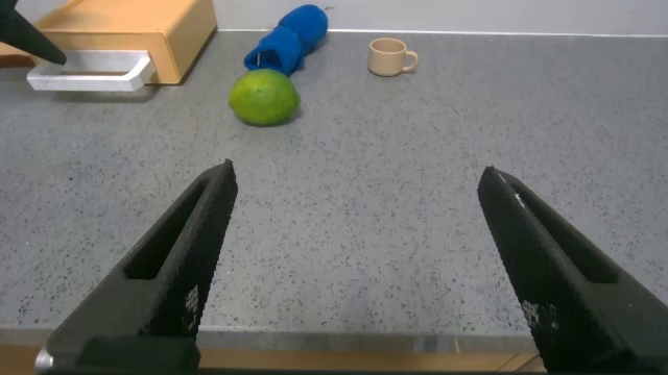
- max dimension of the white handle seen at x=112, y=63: 155 mm
